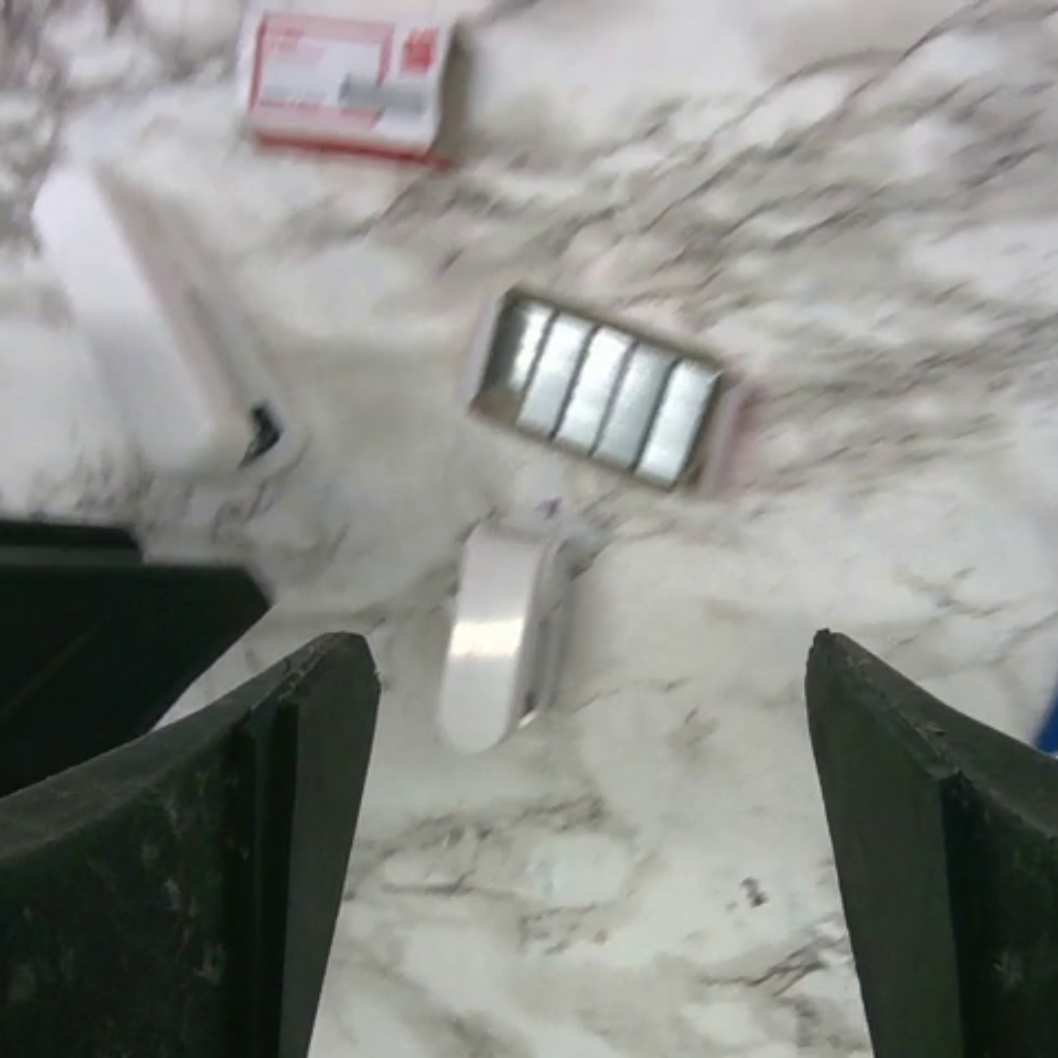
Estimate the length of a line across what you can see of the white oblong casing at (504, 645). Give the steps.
Physical size ≈ 6.2 cm
Opposite edges: (487, 749), (524, 534)
Apparent size = √((524 - 487)² + (749 - 534)²) = 218 px
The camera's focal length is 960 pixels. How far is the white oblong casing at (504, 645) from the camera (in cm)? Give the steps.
Distance = focal length × physical size / apparent size = 960 × 6.2 / 218 = 27.3 cm
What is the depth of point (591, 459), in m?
0.30
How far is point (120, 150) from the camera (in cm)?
32.0
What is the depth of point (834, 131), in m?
0.27
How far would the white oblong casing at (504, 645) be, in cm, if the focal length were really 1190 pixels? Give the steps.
Distance = focal length × physical size / apparent size = 1190 × 6.2 / 218 = 33.8 cm
